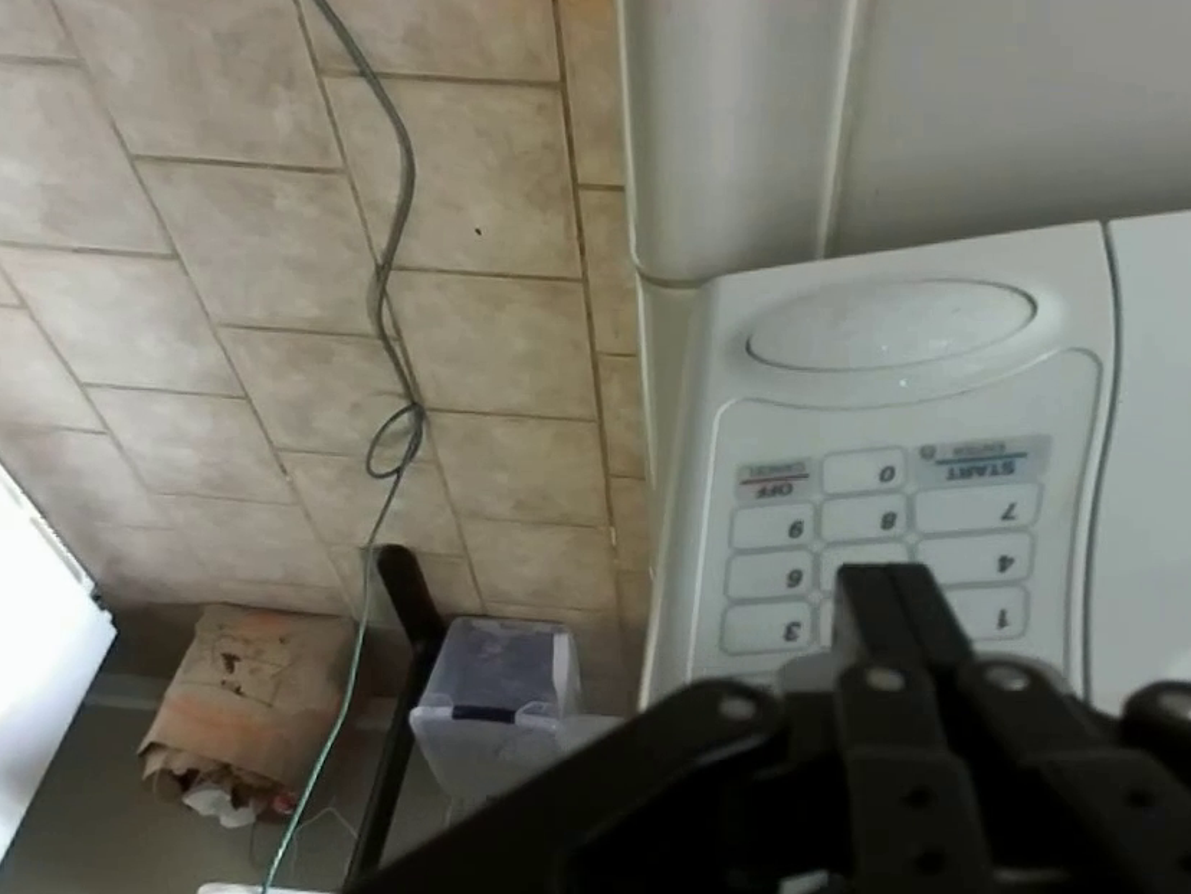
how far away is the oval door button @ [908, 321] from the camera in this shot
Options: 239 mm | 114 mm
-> 239 mm
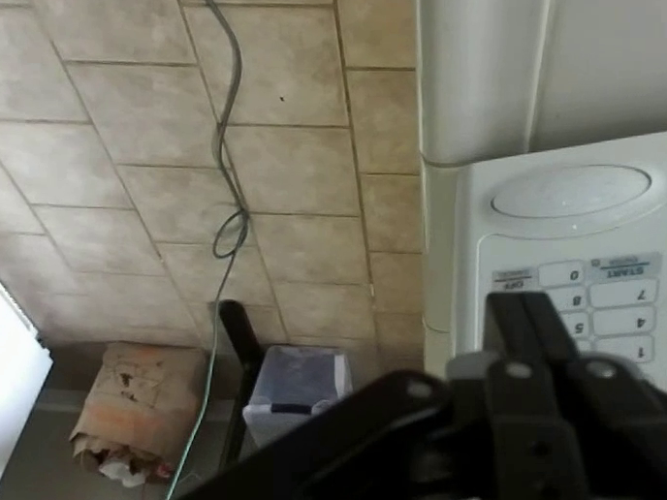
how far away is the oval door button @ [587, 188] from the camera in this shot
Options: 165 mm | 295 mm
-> 295 mm
